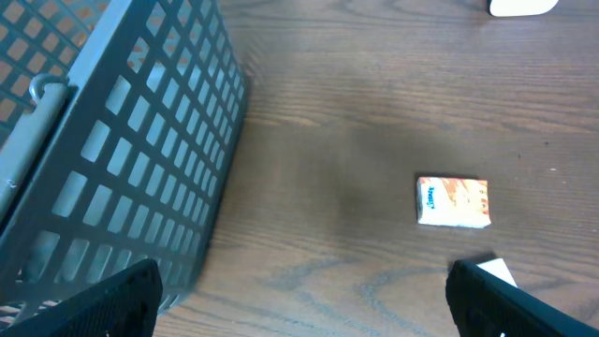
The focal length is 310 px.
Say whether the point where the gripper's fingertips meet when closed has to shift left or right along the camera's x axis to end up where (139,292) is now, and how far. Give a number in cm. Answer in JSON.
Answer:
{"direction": "left", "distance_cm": 4.7}

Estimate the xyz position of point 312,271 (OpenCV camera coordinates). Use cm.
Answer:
(1.2, 12.2, 36.1)

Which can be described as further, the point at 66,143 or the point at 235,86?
the point at 235,86

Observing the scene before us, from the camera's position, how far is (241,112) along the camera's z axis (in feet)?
1.434

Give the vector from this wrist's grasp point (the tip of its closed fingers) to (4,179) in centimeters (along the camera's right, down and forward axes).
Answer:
(-12.9, -2.9, 3.6)

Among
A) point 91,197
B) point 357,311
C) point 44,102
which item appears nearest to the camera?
point 44,102

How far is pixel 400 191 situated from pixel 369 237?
0.070 metres

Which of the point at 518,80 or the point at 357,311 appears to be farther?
the point at 518,80

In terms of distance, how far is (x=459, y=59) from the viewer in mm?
448

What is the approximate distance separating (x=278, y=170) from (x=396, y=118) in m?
0.180

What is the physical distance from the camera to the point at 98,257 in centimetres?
20.4

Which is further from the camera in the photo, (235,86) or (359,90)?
(359,90)

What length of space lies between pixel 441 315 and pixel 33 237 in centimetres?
35.3

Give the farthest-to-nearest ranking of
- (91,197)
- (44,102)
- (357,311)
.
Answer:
(357,311)
(91,197)
(44,102)

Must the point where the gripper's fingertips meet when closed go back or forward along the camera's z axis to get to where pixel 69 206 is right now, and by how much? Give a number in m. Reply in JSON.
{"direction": "forward", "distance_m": 0.083}

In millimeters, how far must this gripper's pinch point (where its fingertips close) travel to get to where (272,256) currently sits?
292

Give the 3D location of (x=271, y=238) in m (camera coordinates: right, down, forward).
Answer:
(-0.038, 0.088, 0.385)

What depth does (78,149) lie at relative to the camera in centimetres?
17.7

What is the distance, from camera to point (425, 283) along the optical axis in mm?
336

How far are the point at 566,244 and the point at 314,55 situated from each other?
1.361ft

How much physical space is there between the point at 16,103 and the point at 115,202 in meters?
0.286

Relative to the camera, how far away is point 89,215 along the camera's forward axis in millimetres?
192

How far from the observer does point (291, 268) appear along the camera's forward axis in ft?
1.202

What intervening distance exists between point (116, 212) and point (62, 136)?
79mm

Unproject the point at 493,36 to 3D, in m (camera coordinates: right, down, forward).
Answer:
(0.290, -0.200, 0.455)

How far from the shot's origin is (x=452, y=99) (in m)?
0.422

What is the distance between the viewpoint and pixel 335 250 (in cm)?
36.6
